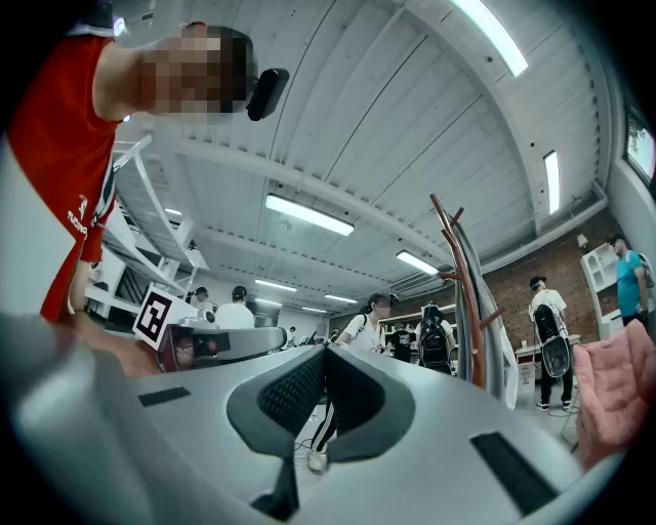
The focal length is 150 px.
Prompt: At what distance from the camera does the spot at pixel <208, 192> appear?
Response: 2.04 metres

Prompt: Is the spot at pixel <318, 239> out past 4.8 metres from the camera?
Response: no

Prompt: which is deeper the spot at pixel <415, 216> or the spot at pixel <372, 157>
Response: the spot at pixel <415, 216>

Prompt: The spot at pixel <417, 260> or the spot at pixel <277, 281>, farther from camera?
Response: the spot at pixel <277, 281>

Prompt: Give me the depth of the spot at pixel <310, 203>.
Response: 2.21 metres

